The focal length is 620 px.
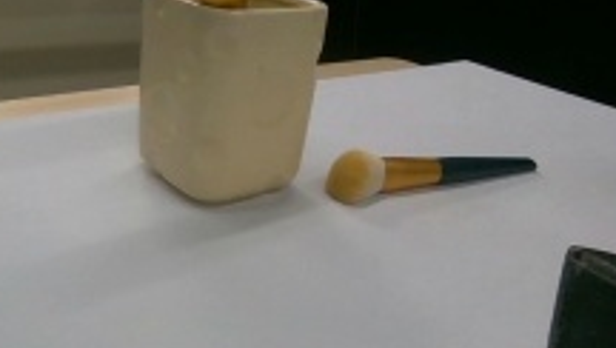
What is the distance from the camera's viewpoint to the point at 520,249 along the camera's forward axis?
0.364 m

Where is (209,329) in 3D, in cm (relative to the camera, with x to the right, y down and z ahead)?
(-4.1, 6.5, 25.3)

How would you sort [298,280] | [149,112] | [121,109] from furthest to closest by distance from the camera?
[121,109] → [149,112] → [298,280]

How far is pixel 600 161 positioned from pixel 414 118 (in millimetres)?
140

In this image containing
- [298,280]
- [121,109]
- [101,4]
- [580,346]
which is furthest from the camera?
[101,4]

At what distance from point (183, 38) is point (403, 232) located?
0.160 m

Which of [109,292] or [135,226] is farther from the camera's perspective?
[135,226]

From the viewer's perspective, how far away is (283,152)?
36.4cm

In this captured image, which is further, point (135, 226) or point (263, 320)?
point (135, 226)

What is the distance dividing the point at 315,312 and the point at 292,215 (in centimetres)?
8.9

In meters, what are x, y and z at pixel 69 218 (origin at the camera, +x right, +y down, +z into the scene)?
(-0.127, 0.023, 0.314)

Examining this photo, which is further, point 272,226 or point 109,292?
point 272,226

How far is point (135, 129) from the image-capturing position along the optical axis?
1.438 feet

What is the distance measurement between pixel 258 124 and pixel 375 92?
0.929ft

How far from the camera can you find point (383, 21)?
1478 millimetres

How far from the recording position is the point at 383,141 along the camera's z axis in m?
0.489

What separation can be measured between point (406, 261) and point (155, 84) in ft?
0.544

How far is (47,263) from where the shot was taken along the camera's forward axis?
27.4 cm

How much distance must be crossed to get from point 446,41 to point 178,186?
108.0 cm

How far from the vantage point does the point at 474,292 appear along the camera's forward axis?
1.038ft

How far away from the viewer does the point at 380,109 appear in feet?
1.838

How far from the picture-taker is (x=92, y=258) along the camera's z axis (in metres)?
0.285

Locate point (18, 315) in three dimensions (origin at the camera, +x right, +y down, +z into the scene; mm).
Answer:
(-120, 58, 237)
